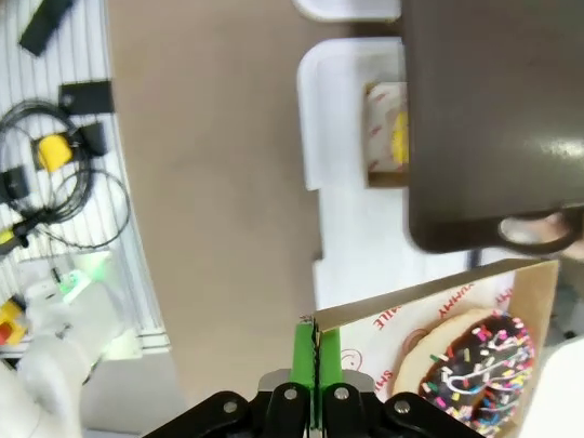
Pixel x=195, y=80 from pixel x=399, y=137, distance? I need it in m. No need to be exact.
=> Somewhere around 0.27 m.
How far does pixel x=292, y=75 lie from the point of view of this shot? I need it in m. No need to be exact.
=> About 0.47 m.
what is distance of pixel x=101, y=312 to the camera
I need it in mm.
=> The depth is 644 mm.
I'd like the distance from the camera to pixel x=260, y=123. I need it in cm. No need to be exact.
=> Looks like 49 cm.
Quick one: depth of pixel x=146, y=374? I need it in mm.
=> It's 1150 mm away.
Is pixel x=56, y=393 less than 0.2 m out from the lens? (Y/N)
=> N
